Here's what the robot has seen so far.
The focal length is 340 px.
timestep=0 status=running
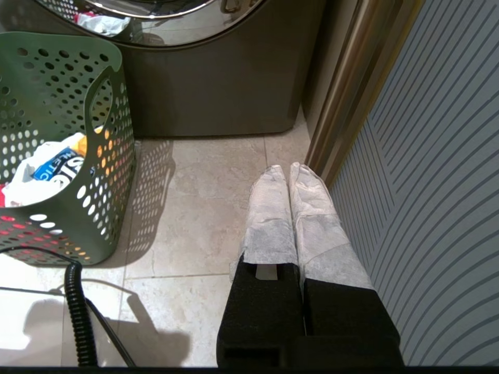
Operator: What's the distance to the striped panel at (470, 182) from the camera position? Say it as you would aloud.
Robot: two hundred thirty-four millimetres
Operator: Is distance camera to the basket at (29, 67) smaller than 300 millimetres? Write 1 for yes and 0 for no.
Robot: 0
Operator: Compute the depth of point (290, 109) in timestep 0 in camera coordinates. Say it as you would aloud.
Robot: eight hundred seventy-four millimetres
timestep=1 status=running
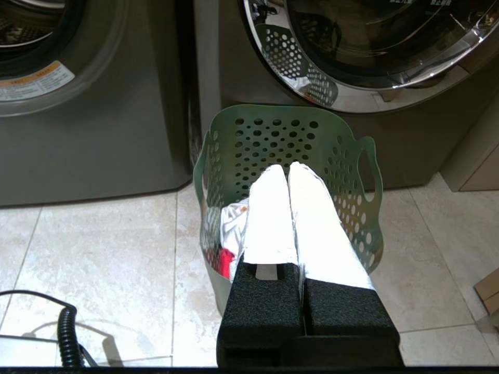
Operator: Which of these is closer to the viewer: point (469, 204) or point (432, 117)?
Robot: point (432, 117)
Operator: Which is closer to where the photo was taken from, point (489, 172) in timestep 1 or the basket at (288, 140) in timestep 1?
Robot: the basket at (288, 140) in timestep 1
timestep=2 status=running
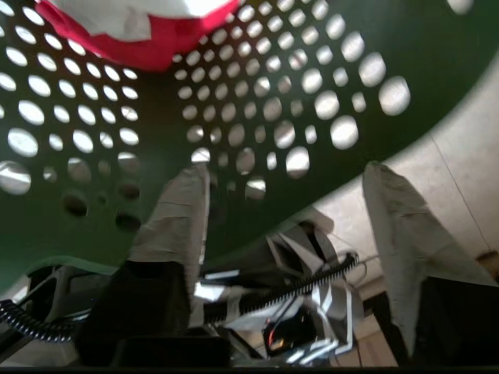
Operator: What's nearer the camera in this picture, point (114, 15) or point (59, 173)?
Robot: point (59, 173)
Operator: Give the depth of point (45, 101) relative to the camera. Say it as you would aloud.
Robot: two hundred forty-nine millimetres
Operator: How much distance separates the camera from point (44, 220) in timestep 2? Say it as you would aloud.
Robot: two hundred ten millimetres
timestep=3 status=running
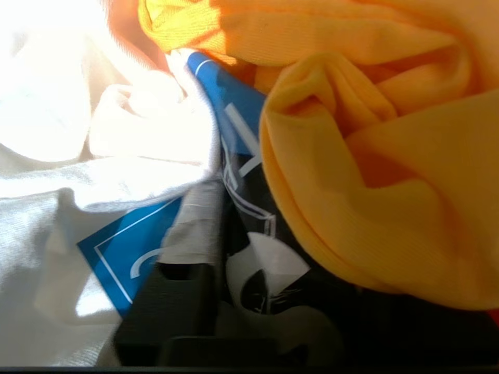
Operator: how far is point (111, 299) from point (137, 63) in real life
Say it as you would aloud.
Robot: eighty-two millimetres
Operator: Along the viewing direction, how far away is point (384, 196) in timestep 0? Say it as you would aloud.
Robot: three hundred fifty-five millimetres
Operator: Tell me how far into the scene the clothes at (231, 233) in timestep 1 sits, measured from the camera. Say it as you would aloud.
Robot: seven hundred eleven millimetres
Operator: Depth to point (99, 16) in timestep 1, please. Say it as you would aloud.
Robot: five hundred sixty-nine millimetres
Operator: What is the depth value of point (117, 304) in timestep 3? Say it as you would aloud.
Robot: one hundred eight millimetres
